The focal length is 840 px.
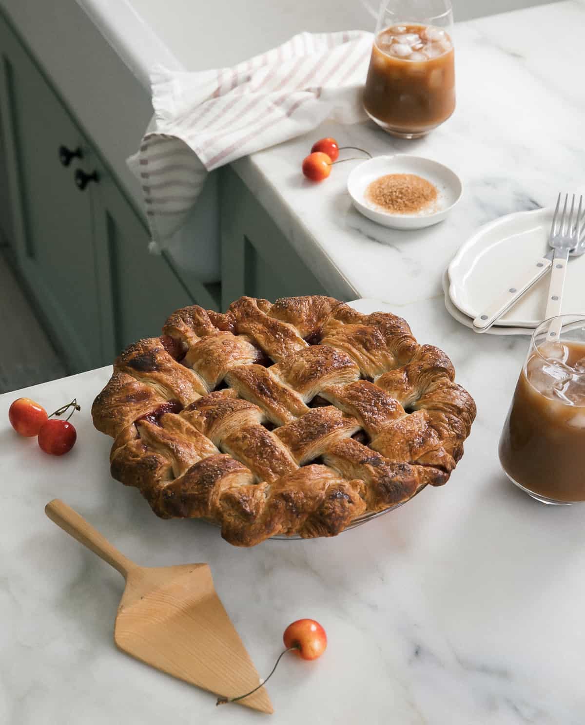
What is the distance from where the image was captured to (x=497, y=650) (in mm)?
693

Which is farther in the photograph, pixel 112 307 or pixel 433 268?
pixel 112 307

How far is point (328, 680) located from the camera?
2.19ft

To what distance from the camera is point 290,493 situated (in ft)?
2.31

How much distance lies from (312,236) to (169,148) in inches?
12.7

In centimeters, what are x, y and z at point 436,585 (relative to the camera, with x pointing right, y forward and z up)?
(13, 74, -20)

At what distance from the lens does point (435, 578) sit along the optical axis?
75 cm

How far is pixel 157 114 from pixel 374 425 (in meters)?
0.78

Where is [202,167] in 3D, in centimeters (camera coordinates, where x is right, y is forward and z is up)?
(-14, 133, 31)

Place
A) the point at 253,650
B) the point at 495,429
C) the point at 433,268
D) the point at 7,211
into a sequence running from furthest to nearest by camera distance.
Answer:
the point at 7,211
the point at 433,268
the point at 495,429
the point at 253,650

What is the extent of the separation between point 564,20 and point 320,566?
137 cm

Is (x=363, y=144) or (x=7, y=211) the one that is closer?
(x=363, y=144)

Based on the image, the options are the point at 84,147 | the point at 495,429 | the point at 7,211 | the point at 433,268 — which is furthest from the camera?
the point at 7,211

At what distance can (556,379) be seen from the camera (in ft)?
2.46

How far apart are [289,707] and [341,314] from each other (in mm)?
421

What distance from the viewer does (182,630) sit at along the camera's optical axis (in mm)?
679

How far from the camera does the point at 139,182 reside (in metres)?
1.64

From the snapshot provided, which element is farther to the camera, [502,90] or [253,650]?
[502,90]

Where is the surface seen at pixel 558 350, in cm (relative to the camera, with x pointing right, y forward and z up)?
(25, 77, 1)

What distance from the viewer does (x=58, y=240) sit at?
2.34 m

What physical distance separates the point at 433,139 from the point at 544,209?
0.85ft

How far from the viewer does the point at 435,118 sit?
4.26ft

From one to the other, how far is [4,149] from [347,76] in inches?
58.0
